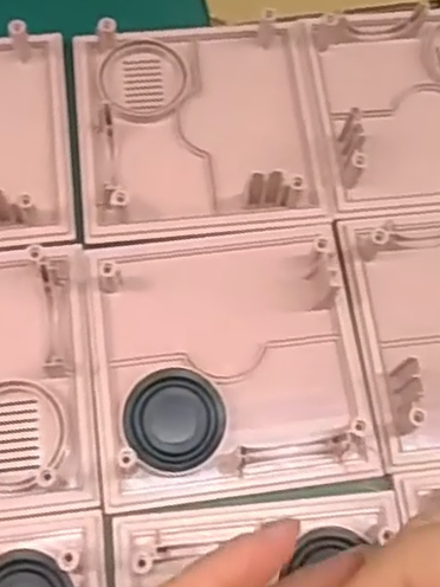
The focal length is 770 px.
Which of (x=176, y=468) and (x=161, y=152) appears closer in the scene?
(x=176, y=468)

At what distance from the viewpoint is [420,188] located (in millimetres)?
342

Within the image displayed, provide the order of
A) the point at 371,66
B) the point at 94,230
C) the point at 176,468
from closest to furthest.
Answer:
the point at 176,468, the point at 94,230, the point at 371,66

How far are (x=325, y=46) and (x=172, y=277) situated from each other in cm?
13.8

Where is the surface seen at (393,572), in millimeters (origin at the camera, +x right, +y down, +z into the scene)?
(43, 69, 196)

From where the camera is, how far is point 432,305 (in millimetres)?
325

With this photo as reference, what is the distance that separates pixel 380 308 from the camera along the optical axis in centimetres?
32.4

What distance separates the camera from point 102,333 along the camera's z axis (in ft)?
1.033

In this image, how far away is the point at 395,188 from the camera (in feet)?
1.122

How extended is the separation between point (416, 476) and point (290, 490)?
0.163ft

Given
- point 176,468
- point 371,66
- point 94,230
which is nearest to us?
point 176,468

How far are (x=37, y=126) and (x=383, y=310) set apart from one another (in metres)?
0.174

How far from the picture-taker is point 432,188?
34.2 centimetres

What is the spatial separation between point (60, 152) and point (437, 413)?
0.196 metres

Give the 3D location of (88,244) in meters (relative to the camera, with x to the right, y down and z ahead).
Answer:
(-0.057, -0.021, 0.328)

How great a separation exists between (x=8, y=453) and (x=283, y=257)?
137 mm

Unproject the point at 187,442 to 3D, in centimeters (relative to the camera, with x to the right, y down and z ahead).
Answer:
(-1.3, 5.7, 29.7)

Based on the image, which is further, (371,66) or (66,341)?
(371,66)

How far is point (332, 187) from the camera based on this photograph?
0.341 m

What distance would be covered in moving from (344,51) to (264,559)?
0.247 meters

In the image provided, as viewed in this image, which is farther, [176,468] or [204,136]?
[204,136]

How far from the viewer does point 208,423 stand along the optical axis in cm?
30.0

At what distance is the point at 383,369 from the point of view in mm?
314
